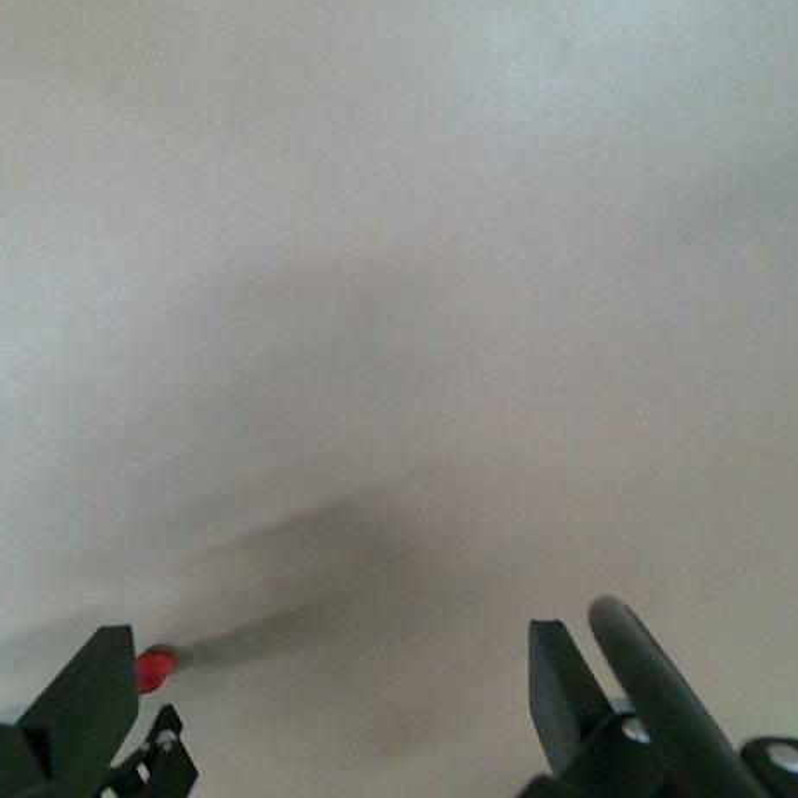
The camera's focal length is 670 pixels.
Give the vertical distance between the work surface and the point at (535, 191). 0.0 inches
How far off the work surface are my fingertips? 11.9 inches
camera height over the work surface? 17.3 inches
